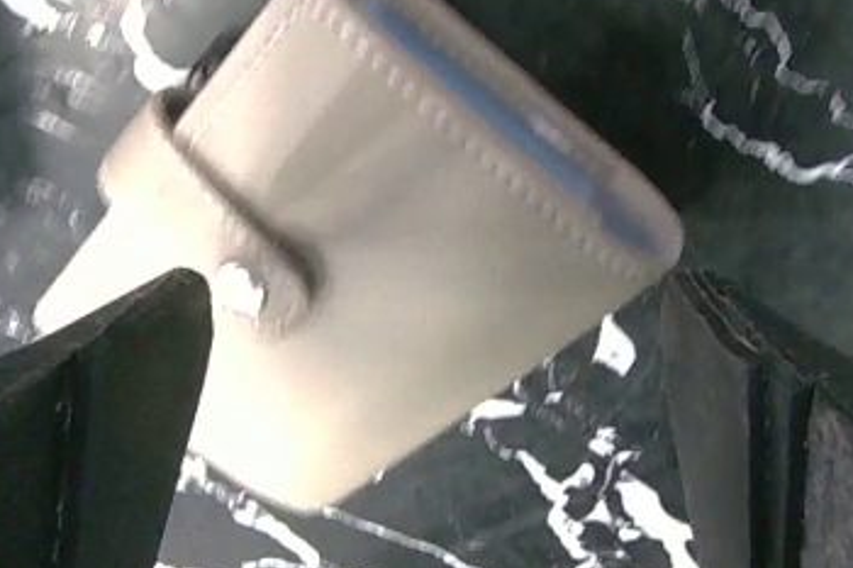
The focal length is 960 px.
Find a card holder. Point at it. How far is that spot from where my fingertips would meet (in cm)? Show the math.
Where the fingertips would meet: pixel (434, 285), depth ≈ 14.9 cm
Card holder: pixel (405, 227), depth ≈ 14.8 cm
Ahead = object depth - fingertip depth = 14.8 - 14.9 = -0.1 cm
Right of the fingertips ≈ -0.4 cm
Down from the fingertips ≈ -0.9 cm
Total distance = sqrt(ahead^2 + right^2 + down^2) = sqrt((-0.1)^2 + (-0.4)^2 + (-0.9)^2) = 1.0 cm
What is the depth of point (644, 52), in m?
0.150
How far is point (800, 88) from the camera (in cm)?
14.8
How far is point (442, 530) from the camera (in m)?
0.230
